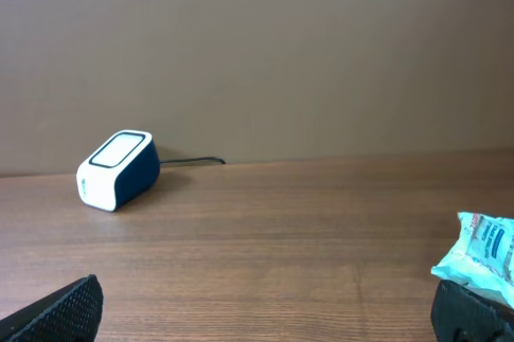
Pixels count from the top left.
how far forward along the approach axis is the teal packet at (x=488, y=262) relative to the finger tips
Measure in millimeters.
Estimated 184 millimeters.

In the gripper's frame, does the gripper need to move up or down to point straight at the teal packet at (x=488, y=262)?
You'd move down.

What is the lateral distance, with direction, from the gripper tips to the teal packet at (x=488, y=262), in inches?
From here, 8.1 inches to the right.

